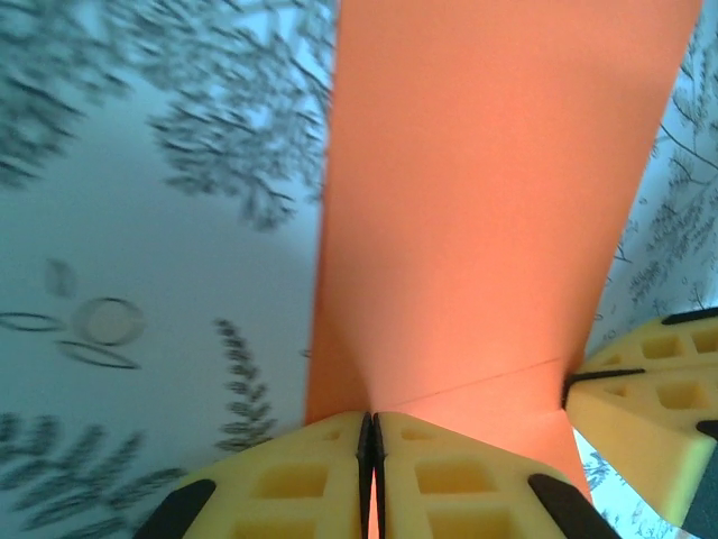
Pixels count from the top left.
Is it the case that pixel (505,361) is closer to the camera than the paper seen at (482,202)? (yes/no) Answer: no
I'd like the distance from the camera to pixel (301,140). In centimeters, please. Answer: 6.9 cm
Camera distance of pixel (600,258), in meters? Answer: 0.129 m
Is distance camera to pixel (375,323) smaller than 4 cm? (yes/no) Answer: no
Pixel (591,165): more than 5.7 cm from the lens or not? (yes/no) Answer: yes
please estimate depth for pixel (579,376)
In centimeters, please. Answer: 13.6 cm
